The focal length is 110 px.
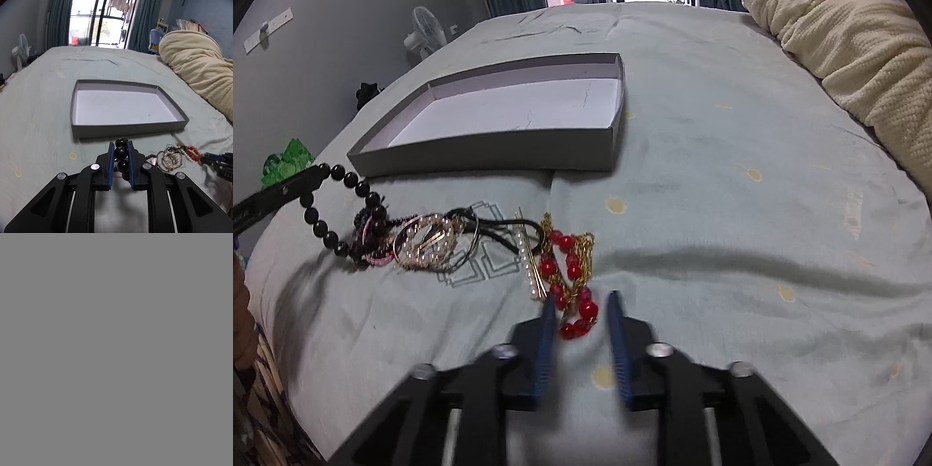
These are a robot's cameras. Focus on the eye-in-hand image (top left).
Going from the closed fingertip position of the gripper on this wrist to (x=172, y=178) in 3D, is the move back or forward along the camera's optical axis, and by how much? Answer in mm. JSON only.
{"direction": "back", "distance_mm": 69}

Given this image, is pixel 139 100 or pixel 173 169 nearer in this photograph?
pixel 173 169

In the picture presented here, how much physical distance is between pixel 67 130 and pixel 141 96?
0.254 meters

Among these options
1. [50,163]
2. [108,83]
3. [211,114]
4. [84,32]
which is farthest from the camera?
[84,32]

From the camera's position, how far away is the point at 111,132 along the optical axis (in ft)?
0.653

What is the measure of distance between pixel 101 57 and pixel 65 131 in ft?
2.010

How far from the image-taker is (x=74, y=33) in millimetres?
1896

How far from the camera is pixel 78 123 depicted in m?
0.221

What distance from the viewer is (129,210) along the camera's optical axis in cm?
11.4

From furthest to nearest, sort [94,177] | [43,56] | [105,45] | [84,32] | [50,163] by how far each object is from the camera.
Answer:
[105,45] > [84,32] > [43,56] > [50,163] > [94,177]

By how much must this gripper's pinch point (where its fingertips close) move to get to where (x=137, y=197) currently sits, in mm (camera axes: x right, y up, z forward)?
(24, -85, 1)

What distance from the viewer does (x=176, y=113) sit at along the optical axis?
11.95 inches

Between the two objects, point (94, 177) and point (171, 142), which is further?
point (171, 142)

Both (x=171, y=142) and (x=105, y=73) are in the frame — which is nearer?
(x=171, y=142)

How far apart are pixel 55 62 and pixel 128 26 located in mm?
2320

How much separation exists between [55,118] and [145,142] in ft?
0.677

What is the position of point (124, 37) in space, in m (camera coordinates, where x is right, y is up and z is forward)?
(0.220, 2.444, 2.774)

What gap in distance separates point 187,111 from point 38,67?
724 mm

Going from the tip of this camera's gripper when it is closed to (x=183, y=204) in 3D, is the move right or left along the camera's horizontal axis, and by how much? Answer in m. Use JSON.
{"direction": "right", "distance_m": 0.029}

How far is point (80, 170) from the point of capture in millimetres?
153

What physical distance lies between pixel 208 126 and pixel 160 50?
33.06 inches

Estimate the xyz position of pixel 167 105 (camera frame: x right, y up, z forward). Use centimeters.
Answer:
(17.0, 3.8, 34.2)

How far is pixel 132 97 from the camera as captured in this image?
342 mm

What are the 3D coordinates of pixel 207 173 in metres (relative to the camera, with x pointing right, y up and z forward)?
(0.215, -0.135, 0.167)

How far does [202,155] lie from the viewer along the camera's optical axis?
19.2 centimetres

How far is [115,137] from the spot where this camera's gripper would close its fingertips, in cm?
8.3

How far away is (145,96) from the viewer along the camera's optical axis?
36.3cm
